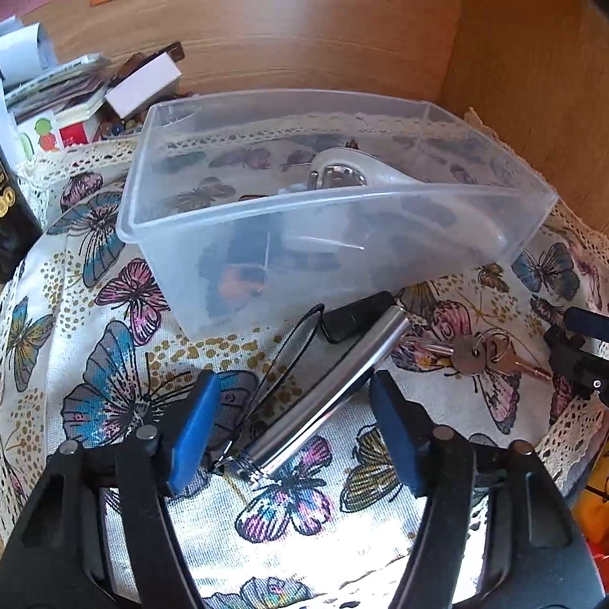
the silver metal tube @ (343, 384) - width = 1.3cm
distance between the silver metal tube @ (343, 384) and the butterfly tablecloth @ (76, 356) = 13.2cm
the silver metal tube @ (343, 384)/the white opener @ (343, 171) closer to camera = the silver metal tube
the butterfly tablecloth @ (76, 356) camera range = 11.5cm
